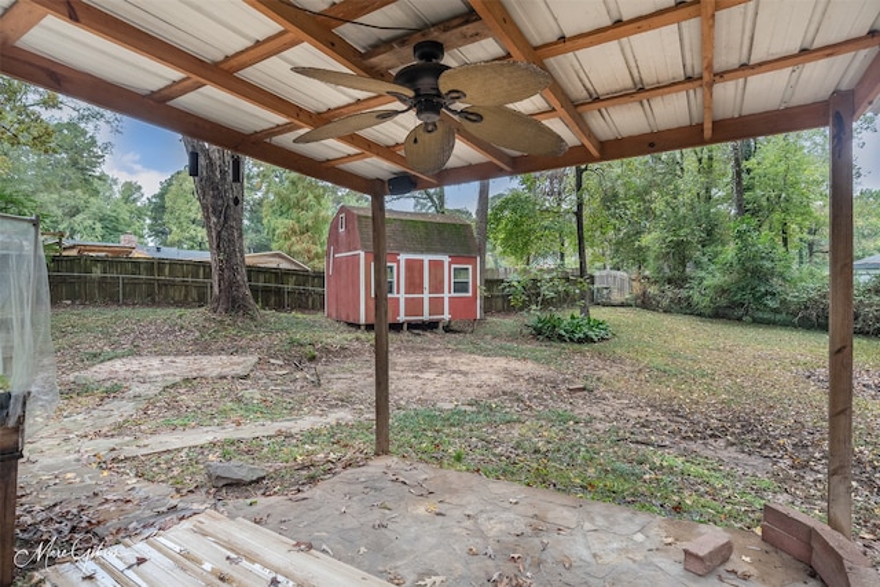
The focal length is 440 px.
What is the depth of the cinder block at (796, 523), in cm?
233.4
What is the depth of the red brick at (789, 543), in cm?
233.2
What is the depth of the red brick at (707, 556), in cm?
214.3
